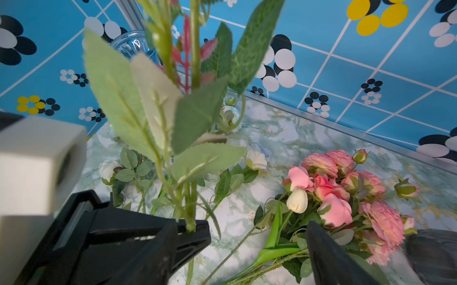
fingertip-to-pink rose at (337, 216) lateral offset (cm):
right 17.5
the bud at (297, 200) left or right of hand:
right
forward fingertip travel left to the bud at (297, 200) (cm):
16.7
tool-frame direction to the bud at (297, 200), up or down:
down
